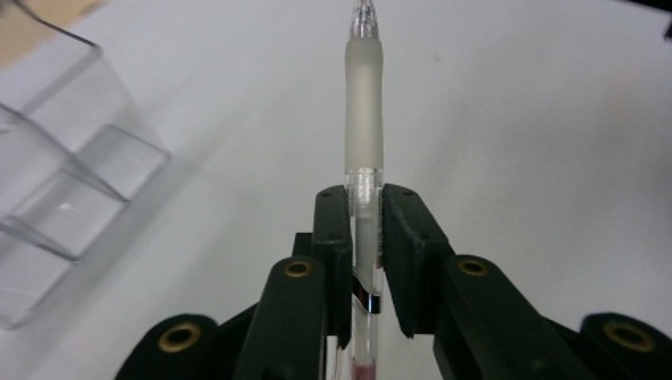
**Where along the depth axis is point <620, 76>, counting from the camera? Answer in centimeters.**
27.9 cm

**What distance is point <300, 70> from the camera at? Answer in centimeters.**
27.2 cm

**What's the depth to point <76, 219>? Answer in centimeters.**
19.8 cm

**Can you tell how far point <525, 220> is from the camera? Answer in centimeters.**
21.5 cm

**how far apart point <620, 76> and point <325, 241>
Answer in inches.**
13.0 in

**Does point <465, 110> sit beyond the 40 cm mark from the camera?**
no

